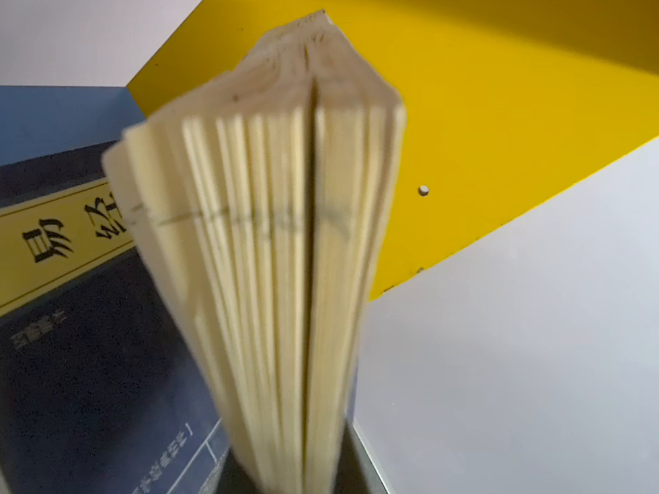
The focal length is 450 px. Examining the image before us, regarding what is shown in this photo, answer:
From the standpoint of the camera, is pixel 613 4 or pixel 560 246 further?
pixel 560 246

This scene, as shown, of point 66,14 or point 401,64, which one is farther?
point 66,14

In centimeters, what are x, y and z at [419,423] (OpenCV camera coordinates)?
(10.7, 20.0, 61.3)

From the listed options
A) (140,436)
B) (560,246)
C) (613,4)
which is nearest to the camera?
(140,436)

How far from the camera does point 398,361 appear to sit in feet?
1.981

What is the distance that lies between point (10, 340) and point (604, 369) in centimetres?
58.4

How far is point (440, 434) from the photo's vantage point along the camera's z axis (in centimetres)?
61.0

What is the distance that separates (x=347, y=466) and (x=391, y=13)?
20.6 cm

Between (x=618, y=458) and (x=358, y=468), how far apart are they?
605mm

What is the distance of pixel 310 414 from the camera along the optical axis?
0.069 m

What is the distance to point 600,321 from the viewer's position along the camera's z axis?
1.780ft

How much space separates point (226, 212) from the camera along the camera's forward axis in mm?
61

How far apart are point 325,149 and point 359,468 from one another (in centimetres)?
5.2

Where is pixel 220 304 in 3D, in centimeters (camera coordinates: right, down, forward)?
(-1.6, 0.7, 6.5)

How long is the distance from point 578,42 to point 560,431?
0.485m

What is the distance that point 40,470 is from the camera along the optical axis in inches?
4.86

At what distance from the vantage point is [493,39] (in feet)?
0.708

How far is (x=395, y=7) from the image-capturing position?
223mm

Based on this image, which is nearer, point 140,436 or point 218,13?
point 140,436

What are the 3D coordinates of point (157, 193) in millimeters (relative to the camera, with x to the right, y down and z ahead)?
(-25, -7, 62)

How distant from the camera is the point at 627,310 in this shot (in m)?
0.535

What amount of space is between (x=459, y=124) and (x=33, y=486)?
0.213m

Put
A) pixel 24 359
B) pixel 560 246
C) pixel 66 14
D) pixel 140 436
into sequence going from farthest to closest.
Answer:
pixel 560 246, pixel 66 14, pixel 140 436, pixel 24 359
